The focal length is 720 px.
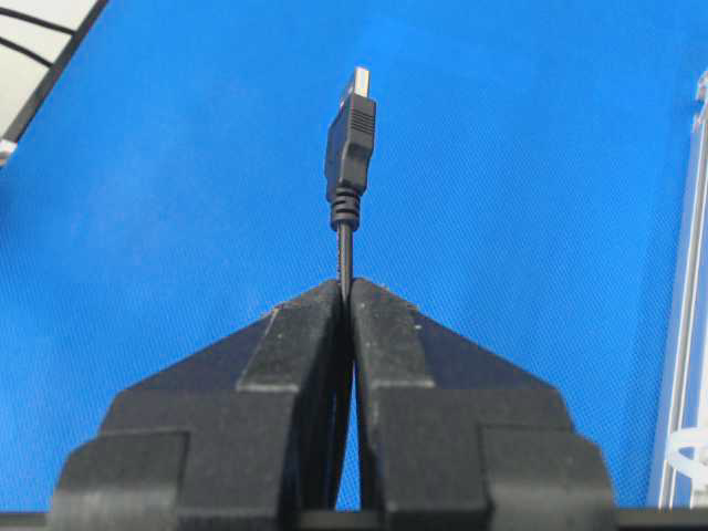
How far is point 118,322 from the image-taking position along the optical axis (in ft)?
0.795

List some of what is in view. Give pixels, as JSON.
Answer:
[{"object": "thin black wire", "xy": [351, 145]}]

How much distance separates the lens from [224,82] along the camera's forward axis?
28.6 centimetres

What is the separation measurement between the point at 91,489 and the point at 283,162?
21.3 cm

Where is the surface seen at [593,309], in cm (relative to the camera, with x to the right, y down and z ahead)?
(8.2, 1.1, 24.1)

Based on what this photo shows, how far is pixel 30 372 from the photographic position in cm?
23.5

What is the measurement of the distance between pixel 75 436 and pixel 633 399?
0.580 ft

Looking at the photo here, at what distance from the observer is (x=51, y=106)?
0.281 m

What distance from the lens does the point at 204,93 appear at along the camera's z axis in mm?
283

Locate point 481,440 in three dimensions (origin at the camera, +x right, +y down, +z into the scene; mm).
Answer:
(15, 19, 81)

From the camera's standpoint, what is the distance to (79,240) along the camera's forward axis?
10.07 inches

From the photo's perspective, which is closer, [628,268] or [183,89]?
[628,268]

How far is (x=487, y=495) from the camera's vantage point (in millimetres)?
77

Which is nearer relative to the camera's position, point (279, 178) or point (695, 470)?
point (695, 470)

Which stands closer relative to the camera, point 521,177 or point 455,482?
point 455,482

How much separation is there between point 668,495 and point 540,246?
89 mm

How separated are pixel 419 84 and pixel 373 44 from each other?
0.028m

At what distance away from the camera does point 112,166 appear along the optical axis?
0.269m
